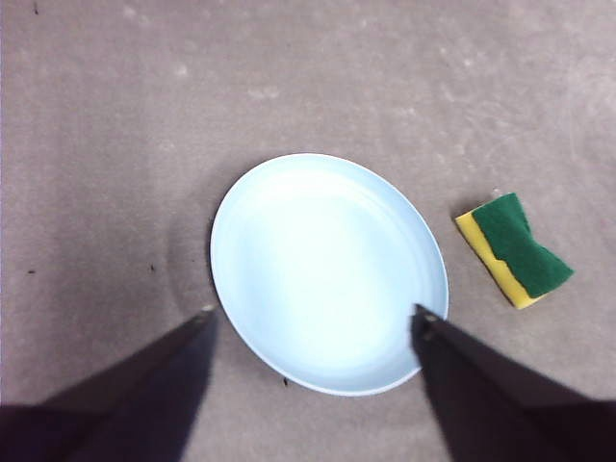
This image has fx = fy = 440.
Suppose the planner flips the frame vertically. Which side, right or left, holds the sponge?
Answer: Right
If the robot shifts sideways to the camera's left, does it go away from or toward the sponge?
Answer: Away from
